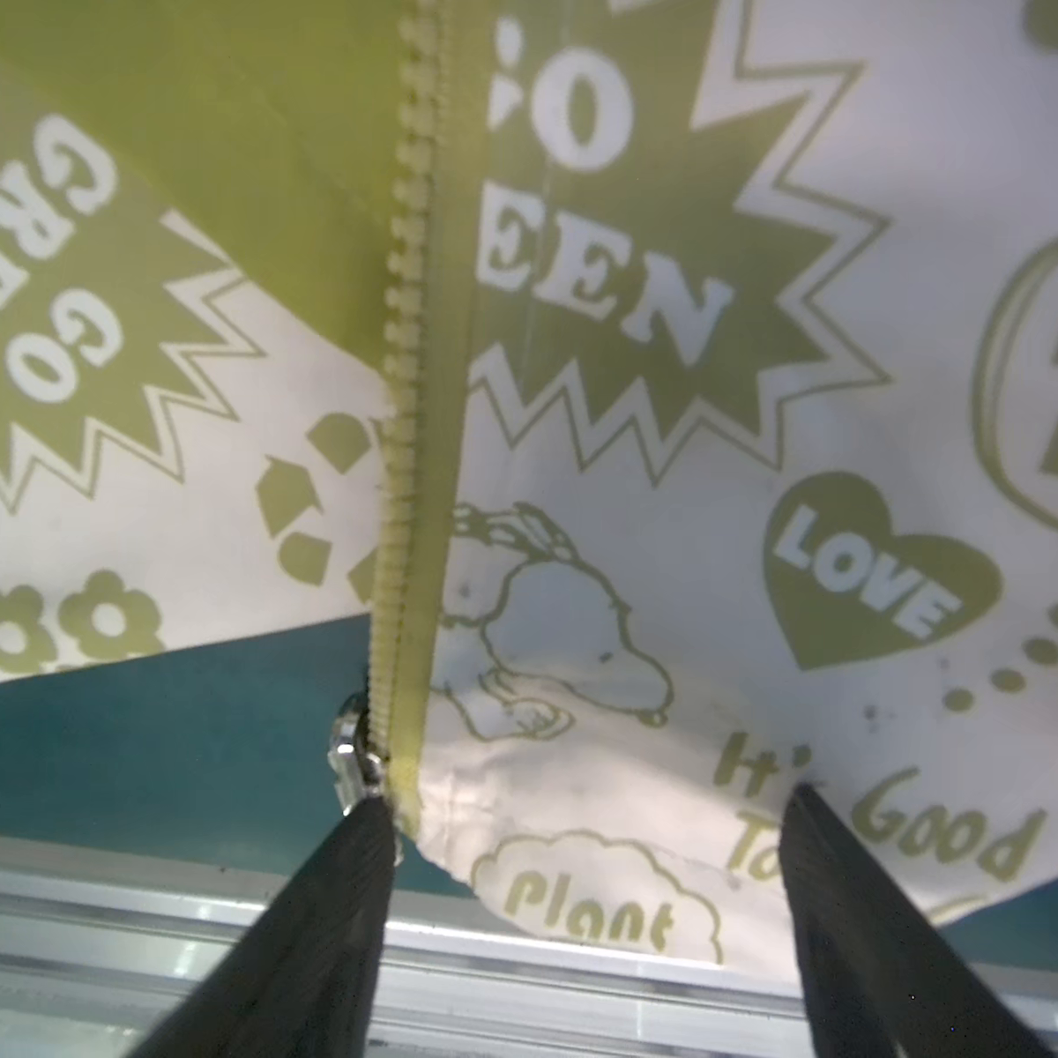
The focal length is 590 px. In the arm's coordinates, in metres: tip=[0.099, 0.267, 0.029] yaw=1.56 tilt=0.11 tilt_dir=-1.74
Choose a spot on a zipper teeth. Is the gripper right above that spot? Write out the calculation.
Zipper teeth: at (413, 192)
Spot straight below the gripper: (570, 793)
Error right in the picture ≈ -0.017 m
Error up in the picture ≈ 0.085 m
Picture right, in the arm's axes = (cos(yaw), sin(yaw)) = (cos(1.56), sin(1.56)) = (0.011, 1.000)
Picture up, in the arm's axes = (-sin(yaw), cos(yaw)) = (-1.000, 0.011)
Move = error right × picture right + error up × picture up = -0.017 × (0.011, 1.000) + 0.085 × (-1.000, 0.011) = (-0.085, -0.016) m
Goal = tip + move = (0.099, 0.267) + (-0.085, -0.016) = (0.014, 0.251) m
Distance to move = √((-0.085)² + (-0.016)²) = 0.086 m
Lined up (within 0.02 m)? 0.086 ≥ 0.02, so no
